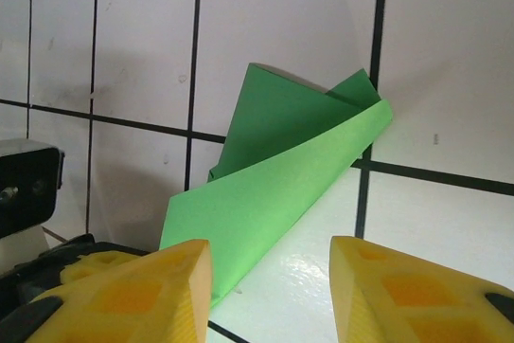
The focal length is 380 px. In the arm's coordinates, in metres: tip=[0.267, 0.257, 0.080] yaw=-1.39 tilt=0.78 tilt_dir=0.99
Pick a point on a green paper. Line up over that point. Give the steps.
Green paper: pixel (295, 135)
Where the gripper would land: (369, 210)
Gap right in the image ≈ -0.030 m
Gap up in the image ≈ 0.031 m
Image right, in the arm's axes = (cos(yaw), sin(yaw)) = (cos(-1.39), sin(-1.39)) = (0.180, -0.984)
Image up, in the arm's axes = (-sin(yaw), cos(yaw)) = (0.984, 0.180)
Move = gap right · image right + gap up · image up = -0.030 · (0.180, -0.984) + 0.031 · (0.984, 0.180) = (0.025, 0.035) m
Goal = tip + move = (0.267, 0.257) + (0.025, 0.035) = (0.292, 0.292) m
Distance to move = √(0.025² + 0.035²) = 0.043 m
Lined up already (within 0.02 m)? 0.043 ≥ 0.02, so no
